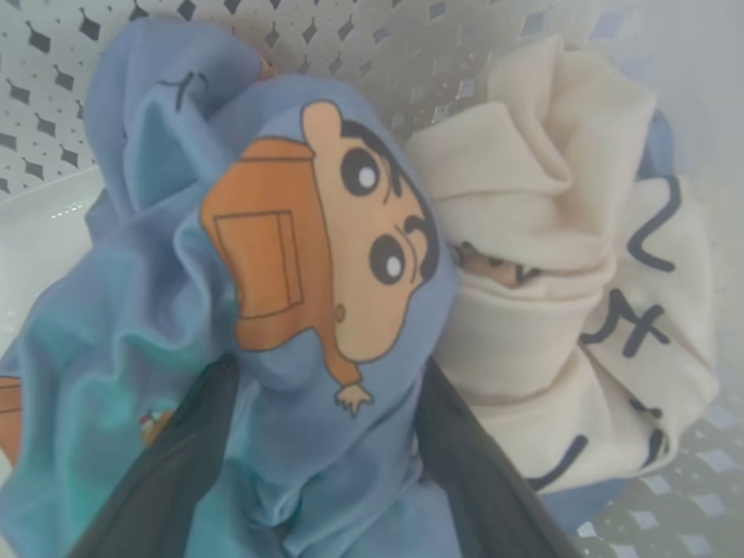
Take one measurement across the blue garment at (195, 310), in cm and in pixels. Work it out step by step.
Physical span ~ 8.4 cm
Endpoints: (31, 310), (447, 310)
Span in pixels = 447 - 31 = 416 px
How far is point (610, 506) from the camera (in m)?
0.135
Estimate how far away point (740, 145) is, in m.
0.087
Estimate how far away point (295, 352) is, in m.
0.080
